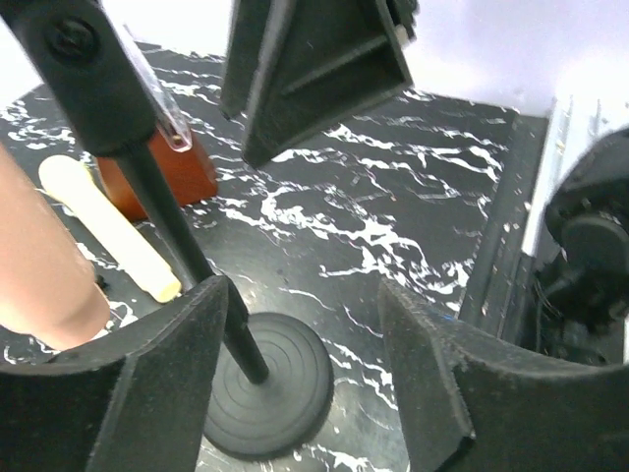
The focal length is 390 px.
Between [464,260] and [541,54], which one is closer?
[464,260]

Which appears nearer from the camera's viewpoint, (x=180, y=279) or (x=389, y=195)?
(x=180, y=279)

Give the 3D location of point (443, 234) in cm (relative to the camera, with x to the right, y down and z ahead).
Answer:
(13.1, -0.5, 36.8)

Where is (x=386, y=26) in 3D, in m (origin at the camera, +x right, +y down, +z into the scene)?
(0.031, -0.082, 0.147)

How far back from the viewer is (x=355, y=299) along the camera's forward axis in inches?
13.20

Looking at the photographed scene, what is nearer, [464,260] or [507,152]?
[464,260]

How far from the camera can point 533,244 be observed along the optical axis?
1.163 ft

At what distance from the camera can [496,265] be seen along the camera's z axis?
0.347 m

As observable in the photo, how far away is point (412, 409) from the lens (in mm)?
108

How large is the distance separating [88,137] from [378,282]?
280mm

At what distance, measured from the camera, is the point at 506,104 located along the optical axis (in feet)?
1.632

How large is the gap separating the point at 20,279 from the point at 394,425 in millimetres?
250

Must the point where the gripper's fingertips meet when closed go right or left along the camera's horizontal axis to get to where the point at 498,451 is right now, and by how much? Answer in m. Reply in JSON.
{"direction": "right", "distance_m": 0.034}

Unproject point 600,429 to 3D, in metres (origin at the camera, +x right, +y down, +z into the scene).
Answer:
(0.034, 0.022, 0.044)

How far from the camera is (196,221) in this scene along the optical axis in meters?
0.408

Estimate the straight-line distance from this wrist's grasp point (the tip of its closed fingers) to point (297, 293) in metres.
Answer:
0.197

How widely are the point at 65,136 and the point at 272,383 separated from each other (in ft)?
1.515

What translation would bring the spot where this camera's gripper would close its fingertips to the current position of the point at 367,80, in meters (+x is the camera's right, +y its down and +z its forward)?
(0.028, -0.089, 0.021)

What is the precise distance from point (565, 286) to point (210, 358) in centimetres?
26.7

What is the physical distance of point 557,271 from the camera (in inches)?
11.37

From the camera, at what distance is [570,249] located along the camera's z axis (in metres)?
0.241

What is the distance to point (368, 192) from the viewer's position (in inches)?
16.13

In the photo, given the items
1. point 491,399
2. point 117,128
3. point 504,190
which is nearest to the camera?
point 491,399

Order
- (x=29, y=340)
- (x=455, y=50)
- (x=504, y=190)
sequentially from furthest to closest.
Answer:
(x=455, y=50)
(x=504, y=190)
(x=29, y=340)

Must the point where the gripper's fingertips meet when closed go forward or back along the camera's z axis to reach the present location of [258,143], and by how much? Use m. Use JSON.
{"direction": "forward", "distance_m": 0.024}

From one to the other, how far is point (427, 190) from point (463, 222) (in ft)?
0.174

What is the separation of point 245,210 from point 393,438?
0.836ft
